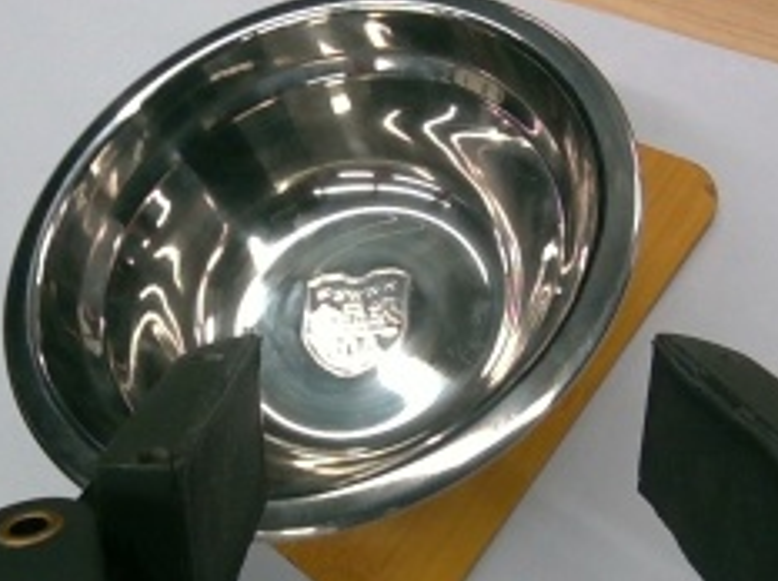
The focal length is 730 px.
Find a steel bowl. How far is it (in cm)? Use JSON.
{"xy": [335, 258], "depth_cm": 19.9}
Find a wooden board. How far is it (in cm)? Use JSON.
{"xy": [475, 529], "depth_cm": 15.9}
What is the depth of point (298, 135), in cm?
19.4
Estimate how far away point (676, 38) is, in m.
0.21
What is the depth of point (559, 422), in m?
0.17
